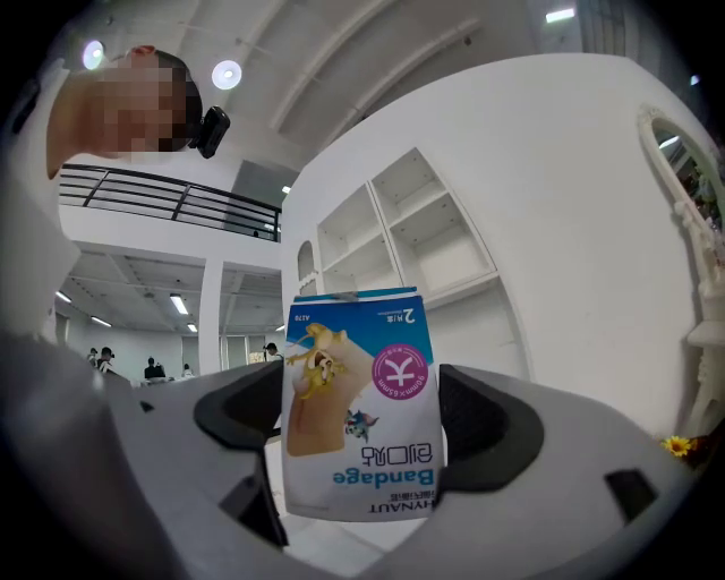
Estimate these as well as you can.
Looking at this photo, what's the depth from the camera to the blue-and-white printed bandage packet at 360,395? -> 2.8 inches.
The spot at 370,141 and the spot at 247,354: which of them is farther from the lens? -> The spot at 247,354.
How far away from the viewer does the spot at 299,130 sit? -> 138.8 inches.
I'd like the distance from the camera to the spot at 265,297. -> 138.8 inches.
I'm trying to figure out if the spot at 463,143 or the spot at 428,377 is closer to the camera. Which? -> The spot at 428,377.
